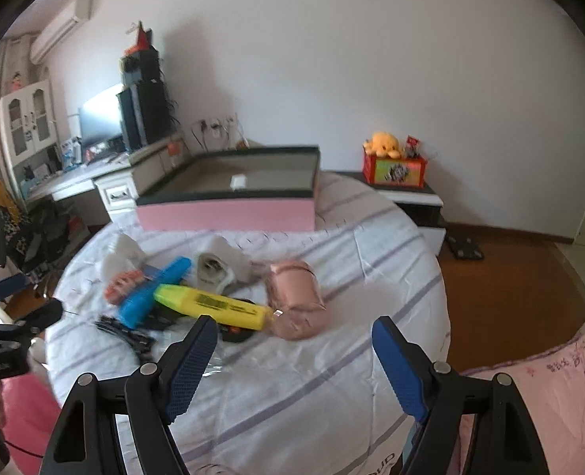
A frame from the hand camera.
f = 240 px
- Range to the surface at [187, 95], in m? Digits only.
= 1.186
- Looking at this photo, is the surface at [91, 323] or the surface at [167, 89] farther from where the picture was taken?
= surface at [167, 89]
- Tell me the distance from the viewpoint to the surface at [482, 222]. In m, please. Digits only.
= 1.443
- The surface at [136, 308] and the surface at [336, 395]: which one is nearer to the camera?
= surface at [336, 395]
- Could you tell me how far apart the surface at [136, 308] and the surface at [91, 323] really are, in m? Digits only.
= 0.091
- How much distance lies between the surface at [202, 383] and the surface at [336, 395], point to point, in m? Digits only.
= 0.099
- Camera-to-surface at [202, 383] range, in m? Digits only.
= 0.149
